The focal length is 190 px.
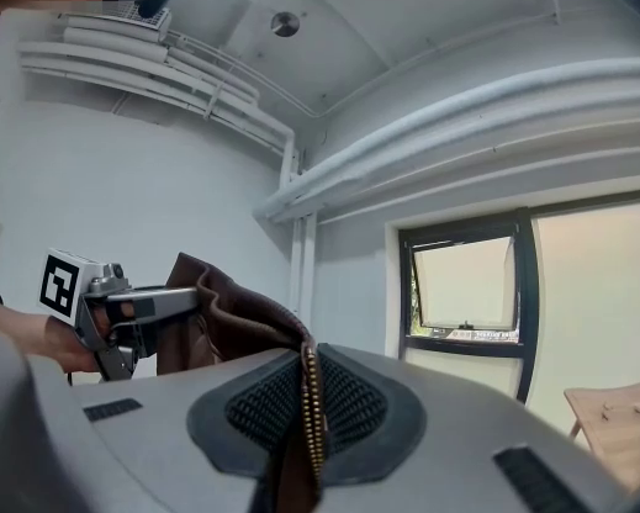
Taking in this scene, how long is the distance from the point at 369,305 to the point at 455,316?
813 mm

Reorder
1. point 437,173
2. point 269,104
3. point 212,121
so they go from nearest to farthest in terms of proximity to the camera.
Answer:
point 437,173 → point 212,121 → point 269,104

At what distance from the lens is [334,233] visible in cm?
176.8

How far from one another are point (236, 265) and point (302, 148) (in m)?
1.607

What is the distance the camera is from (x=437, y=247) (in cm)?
134.9

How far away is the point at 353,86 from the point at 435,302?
2347 mm

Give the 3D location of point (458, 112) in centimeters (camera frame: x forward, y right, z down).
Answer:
(57.3, 59.4, -60.2)

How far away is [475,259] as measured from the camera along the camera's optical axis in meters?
1.271

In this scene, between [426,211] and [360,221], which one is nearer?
[426,211]

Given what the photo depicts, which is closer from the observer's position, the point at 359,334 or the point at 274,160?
the point at 359,334

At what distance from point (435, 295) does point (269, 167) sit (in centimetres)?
221.4

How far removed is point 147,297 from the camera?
0.152m

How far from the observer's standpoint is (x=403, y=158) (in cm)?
95.3

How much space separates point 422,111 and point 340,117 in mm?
1361

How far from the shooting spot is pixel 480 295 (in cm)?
125.1

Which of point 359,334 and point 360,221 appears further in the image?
point 360,221

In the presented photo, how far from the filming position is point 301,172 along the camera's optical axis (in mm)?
1934

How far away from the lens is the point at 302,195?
5.141 feet

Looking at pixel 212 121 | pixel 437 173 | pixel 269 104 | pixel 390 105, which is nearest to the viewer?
pixel 437 173

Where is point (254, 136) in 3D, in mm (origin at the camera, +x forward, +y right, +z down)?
(1603, -639, -1206)

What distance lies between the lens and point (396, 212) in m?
1.335

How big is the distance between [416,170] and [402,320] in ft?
3.730

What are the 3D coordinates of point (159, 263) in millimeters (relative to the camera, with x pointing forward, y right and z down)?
(1212, -1295, 58)
